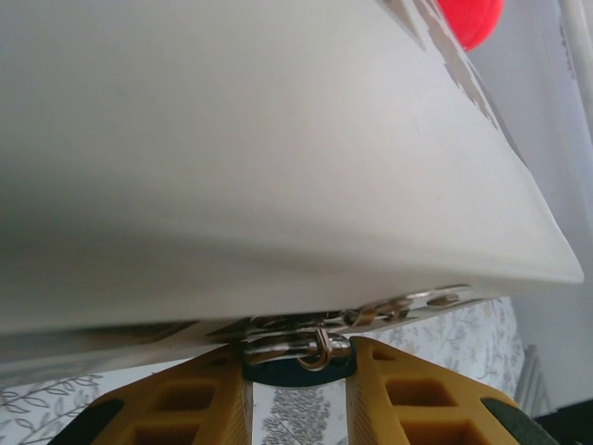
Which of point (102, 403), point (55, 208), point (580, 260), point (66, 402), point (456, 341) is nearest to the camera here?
point (55, 208)

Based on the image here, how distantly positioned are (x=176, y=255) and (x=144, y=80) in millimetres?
20

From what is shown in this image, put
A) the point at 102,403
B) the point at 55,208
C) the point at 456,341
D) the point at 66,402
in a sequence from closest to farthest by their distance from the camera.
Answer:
the point at 55,208
the point at 102,403
the point at 66,402
the point at 456,341

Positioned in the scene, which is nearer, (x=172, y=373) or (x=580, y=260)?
(x=172, y=373)

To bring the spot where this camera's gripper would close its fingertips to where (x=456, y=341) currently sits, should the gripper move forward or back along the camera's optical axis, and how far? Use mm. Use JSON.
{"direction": "forward", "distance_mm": 268}

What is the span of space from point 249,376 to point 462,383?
43 mm

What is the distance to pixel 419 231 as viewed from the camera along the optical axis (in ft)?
0.206

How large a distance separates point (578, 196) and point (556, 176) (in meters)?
0.041

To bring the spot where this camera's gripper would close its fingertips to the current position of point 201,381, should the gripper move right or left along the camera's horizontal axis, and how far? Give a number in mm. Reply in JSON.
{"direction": "left", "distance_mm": 20}

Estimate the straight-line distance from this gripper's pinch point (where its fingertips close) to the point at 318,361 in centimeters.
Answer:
1.5

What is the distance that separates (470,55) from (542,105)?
138mm

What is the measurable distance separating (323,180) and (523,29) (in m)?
0.665

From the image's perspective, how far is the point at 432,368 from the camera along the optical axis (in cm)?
7.3

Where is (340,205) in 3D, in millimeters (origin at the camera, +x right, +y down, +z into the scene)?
(7, -2, 53)

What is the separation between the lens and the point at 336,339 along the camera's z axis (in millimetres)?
81

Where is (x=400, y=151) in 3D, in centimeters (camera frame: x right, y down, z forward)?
(2.0, -1.3, 6.7)

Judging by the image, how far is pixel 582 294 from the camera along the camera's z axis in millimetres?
563

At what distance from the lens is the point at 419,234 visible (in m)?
0.063

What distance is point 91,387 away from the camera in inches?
4.78

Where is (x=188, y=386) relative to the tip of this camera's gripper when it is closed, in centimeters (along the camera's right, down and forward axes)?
(-2.3, -0.2, -2.2)

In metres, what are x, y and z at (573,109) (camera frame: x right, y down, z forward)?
(0.409, -0.164, 0.526)

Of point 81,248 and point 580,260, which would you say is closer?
point 81,248

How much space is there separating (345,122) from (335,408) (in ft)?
0.646

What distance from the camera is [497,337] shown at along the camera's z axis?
1.517ft

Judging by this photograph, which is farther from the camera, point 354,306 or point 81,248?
point 354,306

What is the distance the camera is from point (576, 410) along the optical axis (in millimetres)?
159

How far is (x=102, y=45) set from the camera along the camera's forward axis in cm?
3.7
